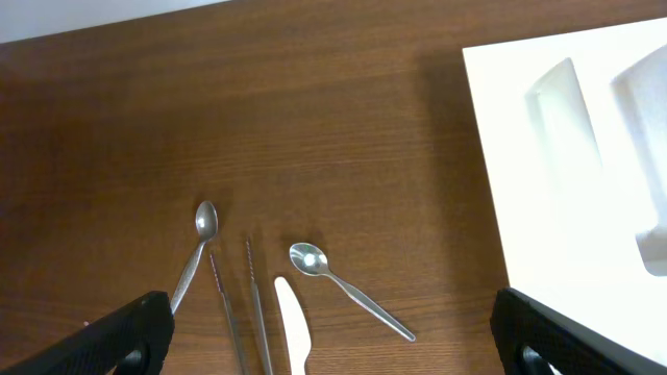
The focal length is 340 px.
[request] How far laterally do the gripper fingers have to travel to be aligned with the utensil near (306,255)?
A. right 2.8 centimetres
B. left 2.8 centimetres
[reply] B
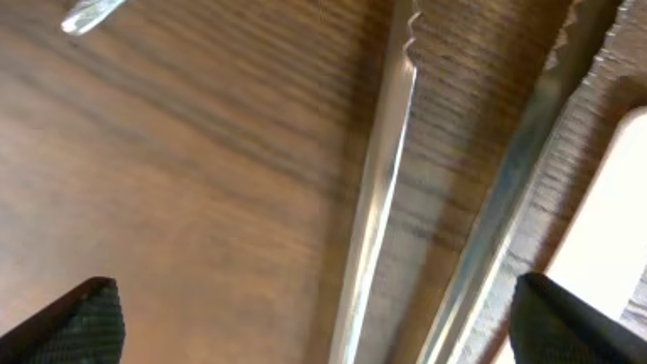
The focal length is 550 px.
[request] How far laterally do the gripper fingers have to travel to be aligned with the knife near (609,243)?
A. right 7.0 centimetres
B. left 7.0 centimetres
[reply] A
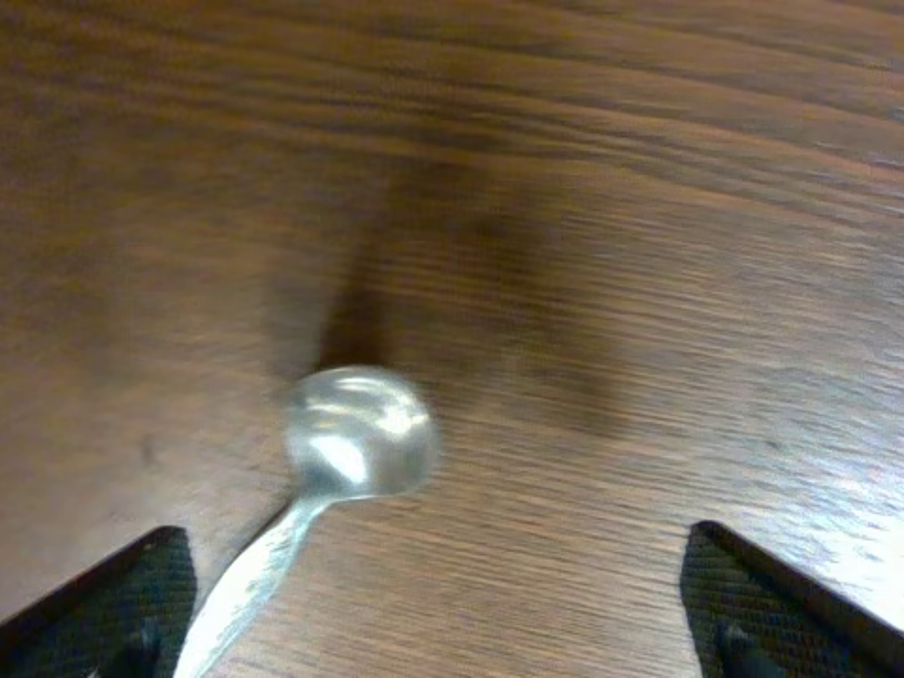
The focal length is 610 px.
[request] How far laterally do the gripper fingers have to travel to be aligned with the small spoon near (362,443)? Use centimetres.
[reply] Left 1.4 centimetres.
